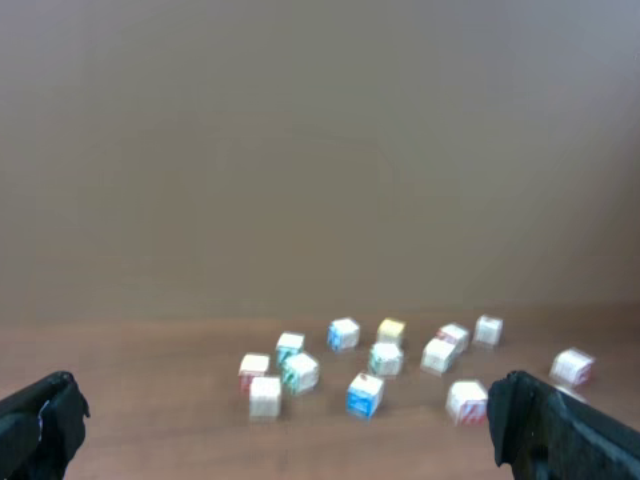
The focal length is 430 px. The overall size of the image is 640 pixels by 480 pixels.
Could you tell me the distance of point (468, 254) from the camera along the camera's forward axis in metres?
0.732

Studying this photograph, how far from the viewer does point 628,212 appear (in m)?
0.791

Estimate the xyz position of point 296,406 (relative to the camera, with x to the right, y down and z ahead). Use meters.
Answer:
(-0.027, 0.186, 0.483)

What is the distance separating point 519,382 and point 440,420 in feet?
1.440

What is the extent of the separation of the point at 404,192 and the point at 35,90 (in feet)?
1.667

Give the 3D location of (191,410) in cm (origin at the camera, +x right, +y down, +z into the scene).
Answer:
(-13.9, 18.4, 45.7)

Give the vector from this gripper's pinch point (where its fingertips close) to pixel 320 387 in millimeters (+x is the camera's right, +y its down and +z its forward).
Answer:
(7, 143, 425)

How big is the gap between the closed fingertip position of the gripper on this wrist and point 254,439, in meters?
0.377

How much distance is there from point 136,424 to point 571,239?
73.9 centimetres

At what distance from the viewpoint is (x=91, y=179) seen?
21.24 inches

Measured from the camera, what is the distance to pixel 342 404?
0.492 meters

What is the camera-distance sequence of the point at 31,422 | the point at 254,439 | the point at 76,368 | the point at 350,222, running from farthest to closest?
1. the point at 350,222
2. the point at 76,368
3. the point at 254,439
4. the point at 31,422

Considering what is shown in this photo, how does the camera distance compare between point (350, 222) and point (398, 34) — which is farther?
point (350, 222)

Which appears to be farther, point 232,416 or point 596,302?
point 596,302

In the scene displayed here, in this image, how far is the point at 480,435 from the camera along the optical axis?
471 mm

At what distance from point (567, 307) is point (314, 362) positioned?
55.2cm

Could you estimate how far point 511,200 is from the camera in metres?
0.718

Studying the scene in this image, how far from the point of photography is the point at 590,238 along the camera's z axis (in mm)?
787

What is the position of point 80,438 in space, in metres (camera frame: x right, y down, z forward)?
(-0.053, 0.044, 0.093)

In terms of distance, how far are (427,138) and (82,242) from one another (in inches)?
19.96

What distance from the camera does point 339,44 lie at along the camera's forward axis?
0.567 meters

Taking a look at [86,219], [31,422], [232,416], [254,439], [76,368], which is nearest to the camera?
[31,422]

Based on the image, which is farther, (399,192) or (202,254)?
(399,192)

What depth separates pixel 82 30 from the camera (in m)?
0.484

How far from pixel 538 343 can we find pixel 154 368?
1.839 feet

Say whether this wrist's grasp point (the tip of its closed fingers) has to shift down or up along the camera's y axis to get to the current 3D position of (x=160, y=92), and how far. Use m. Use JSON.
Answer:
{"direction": "up", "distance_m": 0.218}

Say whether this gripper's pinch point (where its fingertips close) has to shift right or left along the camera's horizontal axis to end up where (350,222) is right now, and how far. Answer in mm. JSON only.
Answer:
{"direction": "right", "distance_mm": 51}
